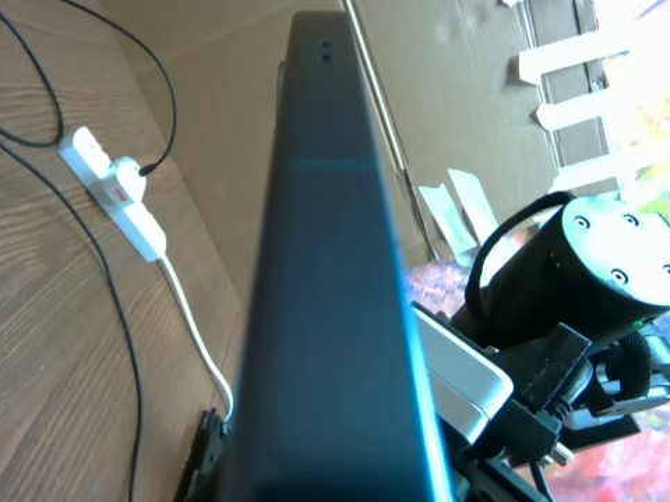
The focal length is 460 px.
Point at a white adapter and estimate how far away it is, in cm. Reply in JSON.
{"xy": [110, 179], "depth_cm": 57.0}
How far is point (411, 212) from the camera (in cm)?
98.1
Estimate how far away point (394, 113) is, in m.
0.920
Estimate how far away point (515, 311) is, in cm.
20.7
